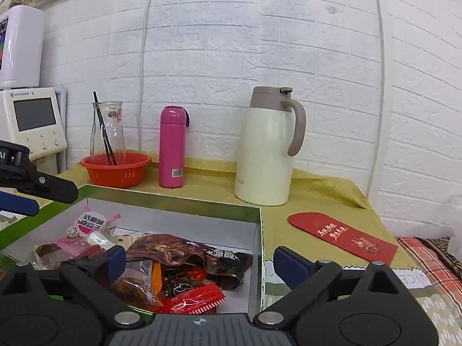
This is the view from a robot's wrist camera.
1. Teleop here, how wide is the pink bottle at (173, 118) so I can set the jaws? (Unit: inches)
Around 2.4in
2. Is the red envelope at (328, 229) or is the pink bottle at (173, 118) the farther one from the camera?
The pink bottle
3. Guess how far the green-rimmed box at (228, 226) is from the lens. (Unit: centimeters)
Around 33.1cm
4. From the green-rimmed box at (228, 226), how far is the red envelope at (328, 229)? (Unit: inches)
Around 8.3in
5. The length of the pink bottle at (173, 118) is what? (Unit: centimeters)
Around 19.8cm
